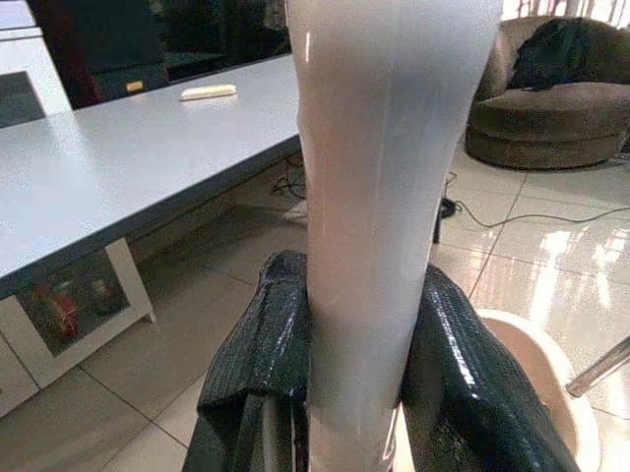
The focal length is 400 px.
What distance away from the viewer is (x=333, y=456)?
0.285 feet

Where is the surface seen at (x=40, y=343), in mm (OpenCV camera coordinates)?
(-661, 258, 957)

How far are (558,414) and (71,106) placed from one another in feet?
3.996

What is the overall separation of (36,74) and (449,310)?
43.90 inches

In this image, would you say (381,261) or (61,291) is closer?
(381,261)

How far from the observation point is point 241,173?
1.630ft

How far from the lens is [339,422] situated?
0.078m

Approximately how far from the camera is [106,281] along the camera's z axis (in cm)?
111.0

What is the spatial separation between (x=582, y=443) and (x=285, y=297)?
19.44 inches

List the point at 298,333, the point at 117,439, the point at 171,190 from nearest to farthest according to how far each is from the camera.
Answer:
1. the point at 298,333
2. the point at 171,190
3. the point at 117,439

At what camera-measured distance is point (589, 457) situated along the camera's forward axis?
0.411 meters

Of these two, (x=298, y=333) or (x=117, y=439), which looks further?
(x=117, y=439)

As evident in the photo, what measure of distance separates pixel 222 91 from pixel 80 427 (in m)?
0.831

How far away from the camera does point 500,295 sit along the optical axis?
1.180 m

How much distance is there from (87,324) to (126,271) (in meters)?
0.170

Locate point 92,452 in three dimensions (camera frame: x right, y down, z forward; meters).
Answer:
(-0.485, 0.468, 0.863)

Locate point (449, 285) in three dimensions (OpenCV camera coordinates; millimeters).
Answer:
(27, 10, 82)

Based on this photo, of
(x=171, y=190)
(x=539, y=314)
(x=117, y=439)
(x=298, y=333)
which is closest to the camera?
(x=298, y=333)

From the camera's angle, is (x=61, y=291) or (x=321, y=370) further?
(x=61, y=291)

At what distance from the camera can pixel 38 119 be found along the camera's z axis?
902mm

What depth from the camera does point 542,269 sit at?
1263 millimetres

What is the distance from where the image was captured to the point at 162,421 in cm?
91.2

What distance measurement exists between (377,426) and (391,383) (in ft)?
0.037
